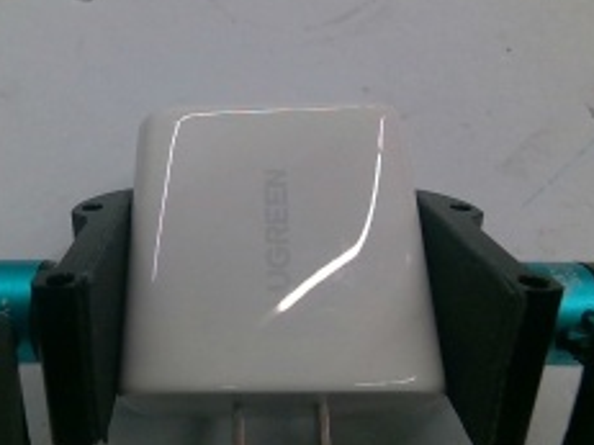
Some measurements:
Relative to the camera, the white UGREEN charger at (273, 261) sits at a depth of 8 cm.
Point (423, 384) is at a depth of 8 cm.
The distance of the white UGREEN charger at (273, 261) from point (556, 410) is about 6 cm.
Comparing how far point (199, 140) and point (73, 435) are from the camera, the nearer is point (73, 435).
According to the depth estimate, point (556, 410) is 10 cm from the camera.
